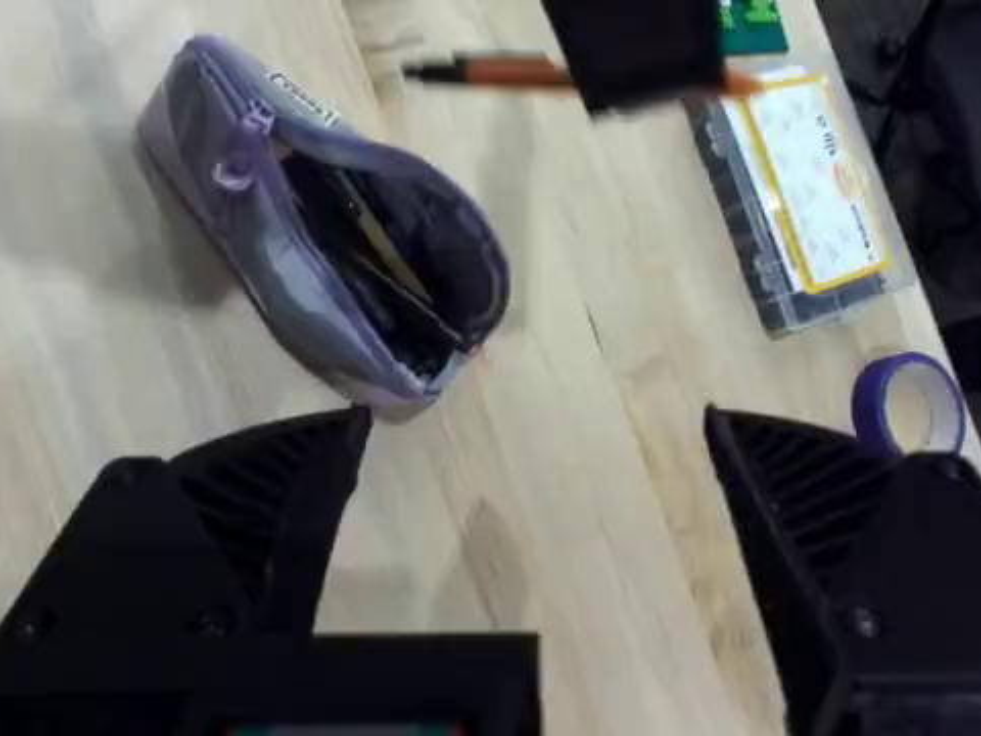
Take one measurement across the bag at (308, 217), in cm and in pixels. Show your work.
True size ≈ 21.2 cm
Edges: (154, 94), (471, 348)
Size in pixels = sqrt((471 - 154)^2 + (348 - 94)^2) = 406 px
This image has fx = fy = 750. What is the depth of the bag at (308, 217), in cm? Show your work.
Depth = focal length * true size / size in pixels = 750 * 21.2 / 406 = 39.2 cm
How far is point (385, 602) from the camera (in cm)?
41.8
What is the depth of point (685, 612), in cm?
49.1
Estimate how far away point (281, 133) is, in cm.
35.1
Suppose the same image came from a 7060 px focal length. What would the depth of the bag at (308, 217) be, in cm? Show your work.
Depth = focal length * true size / size in pixels = 7060 * 21.2 / 406 = 368.7 cm
